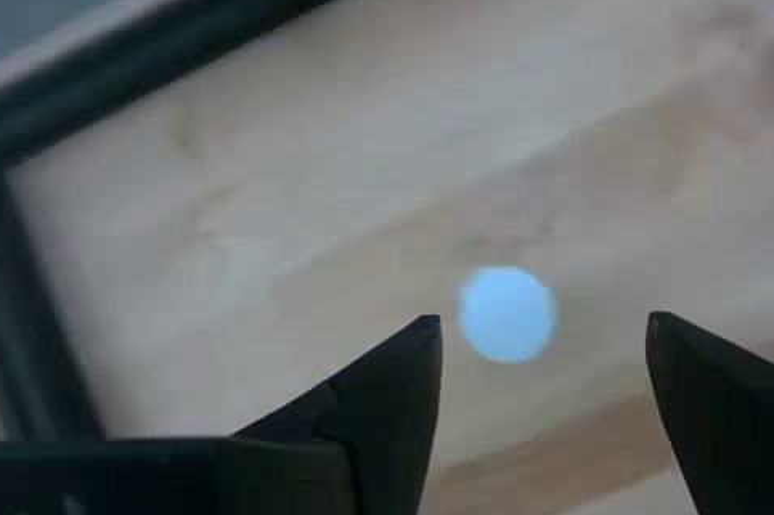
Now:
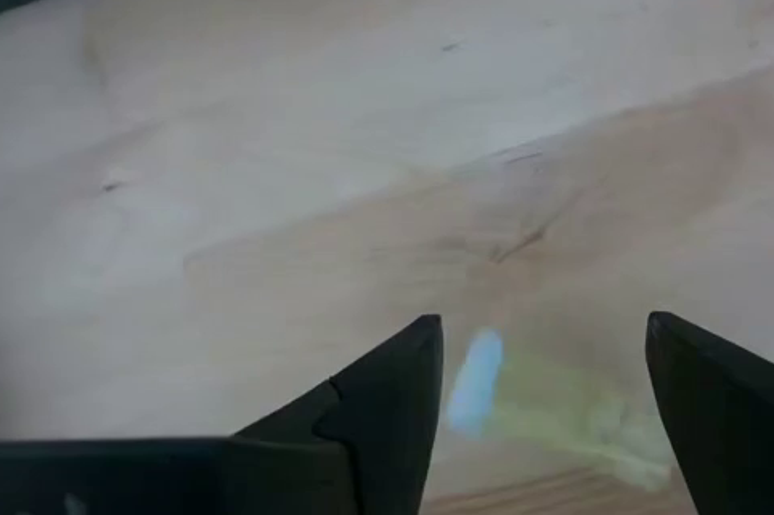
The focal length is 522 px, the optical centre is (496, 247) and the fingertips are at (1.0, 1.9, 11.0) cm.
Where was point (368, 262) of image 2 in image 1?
[410, 267]
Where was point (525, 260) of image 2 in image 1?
[527, 252]
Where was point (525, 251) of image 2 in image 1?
[526, 244]
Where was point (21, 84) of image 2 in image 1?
[134, 164]
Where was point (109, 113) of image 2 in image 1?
[201, 177]
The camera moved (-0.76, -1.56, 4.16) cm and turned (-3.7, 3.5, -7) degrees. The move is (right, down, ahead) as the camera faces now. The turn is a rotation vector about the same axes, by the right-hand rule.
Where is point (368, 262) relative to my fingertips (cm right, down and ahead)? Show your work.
Same point in image 1: (410, 267)
Lens distortion: small
With the camera's turn undone = (410, 267) rotated by (3.7, -3.5, 7) degrees = (377, 221)
Shift in y = 221 − 262 = -41 px
Pixels from centre = 221 − 247 = -26 px
Depth = (focal length × move down − pixels from centre × move ahead) / shift = (522 × (-1.56) − (-26) × 4.16) / (-41) = (-814.32 − (-108.16)) / (-41) = -706.16 / (-41) = 17.2 cm
Right of the camera = (x − centre x) × depth / focal length = (368 − 496) × 17.2 / 522 = -4.2 cm
Down from the camera = (y − centre y) × depth / focal length = (262 − 247) × 17.2 / 522 = 0.5 cm
From the fingertips = (right, down, depth) − fingertips = (-4.2, 0.5, 17.2) − (1.0, 1.9, 11.0) = (-5.2, -1.4, 6.2) cm
Would the fingertips close on that exact spot? no
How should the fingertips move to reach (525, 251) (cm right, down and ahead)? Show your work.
Same point in image 1: (526, 244)
Lens distortion: small
With the camera's turn undone = (526, 244) rotated by (3.7, -3.5, 7) degrees = (496, 212)
Shift in y = 212 − 251 = -39 px
Pixels from centre = 212 − 247 = -35 px
Depth = (focal length × move down − pixels from centre × move ahead) / shift = (522 × (-1.56) − (-35) × 4.16) / (-39) = (-814.32 − (-145.6)) / (-39) = -668.72 / (-39) = 17.1 cm
Right of the camera = (x − centre x) × depth / focal length = (525 − 496) × 17.1 / 522 = 1.0 cm
Down from the camera = (y − centre y) × depth / focal length = (251 − 247) × 17.1 / 522 = 0.1 cm
From the fingertips = (right, down, depth) − fingertips = (1.0, 0.1, 17.1) − (1.0, 1.9, 11.0) = (0.0, -1.8, 6.1) cm
Would the fingertips close on that exact spot? no
